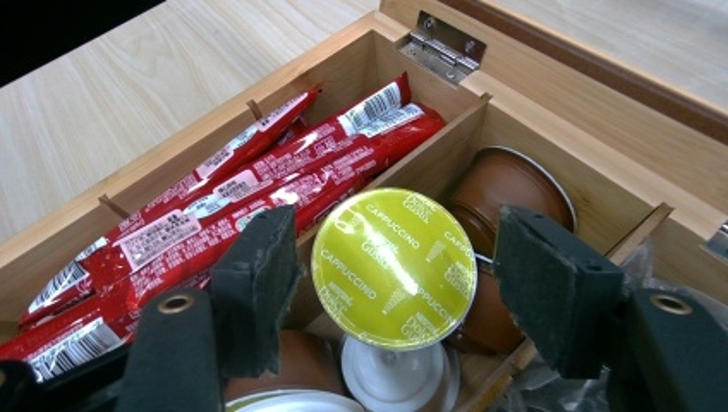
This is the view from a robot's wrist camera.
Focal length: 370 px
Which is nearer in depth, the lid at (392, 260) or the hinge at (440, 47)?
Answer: The lid, I think.
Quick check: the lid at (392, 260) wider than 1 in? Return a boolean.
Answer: True
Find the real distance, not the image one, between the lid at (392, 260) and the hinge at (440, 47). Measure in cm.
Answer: Roughly 10.1 cm.
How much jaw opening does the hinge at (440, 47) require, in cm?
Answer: 1.9 cm
